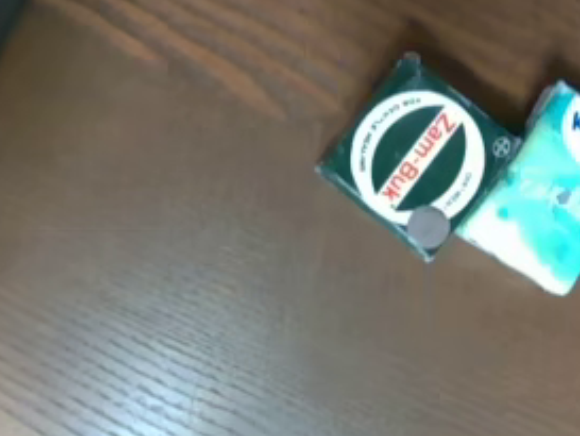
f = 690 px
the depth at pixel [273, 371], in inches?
The depth is 12.4 inches.
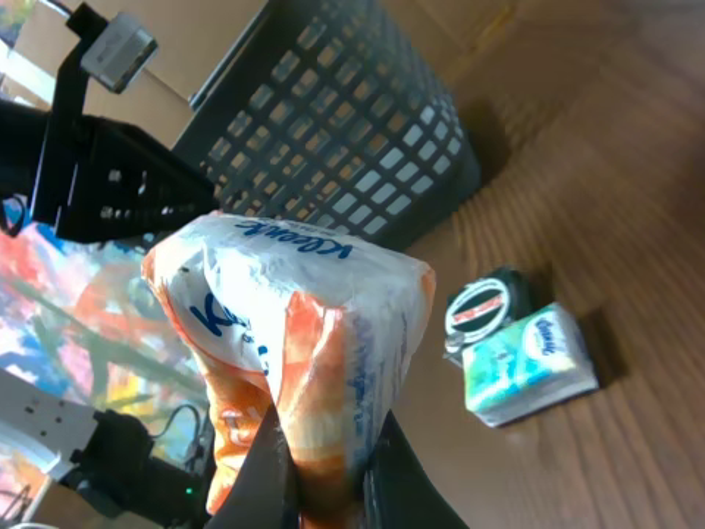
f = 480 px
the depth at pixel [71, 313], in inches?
The depth is 46.0 inches.
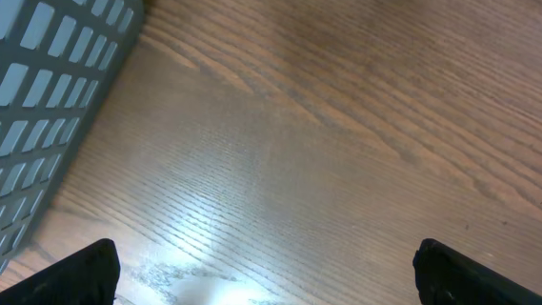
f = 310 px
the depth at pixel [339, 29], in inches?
The depth is 12.1 inches.
